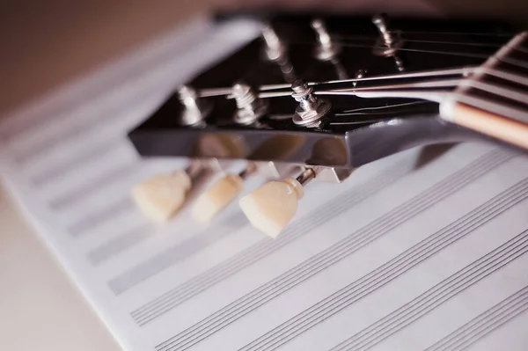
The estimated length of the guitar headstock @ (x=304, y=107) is 16.6 cm.
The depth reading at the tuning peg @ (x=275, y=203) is 38.0 cm.
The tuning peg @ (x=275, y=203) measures 1.7 cm across.
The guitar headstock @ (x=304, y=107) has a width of 7.2 cm.
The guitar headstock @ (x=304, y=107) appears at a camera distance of 38.4 cm.
